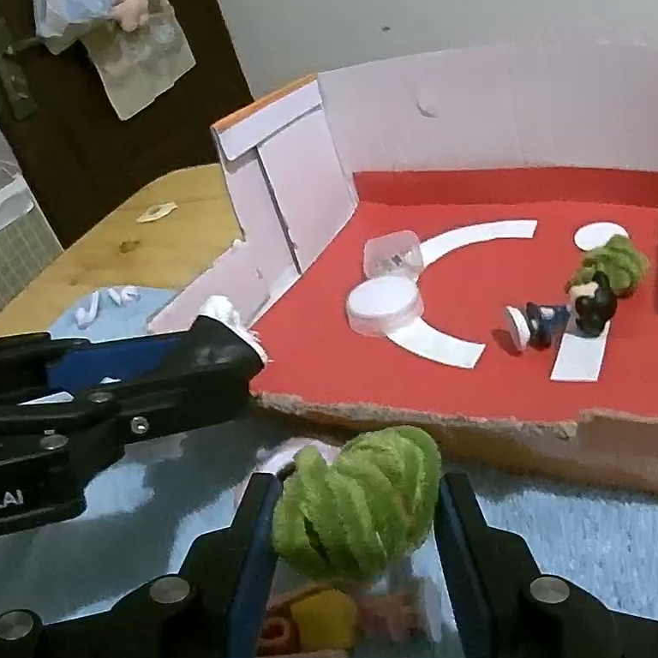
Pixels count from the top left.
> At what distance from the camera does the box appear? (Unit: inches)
12.1
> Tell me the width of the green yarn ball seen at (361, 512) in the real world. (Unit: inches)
1.3
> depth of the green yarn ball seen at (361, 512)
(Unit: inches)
3.9
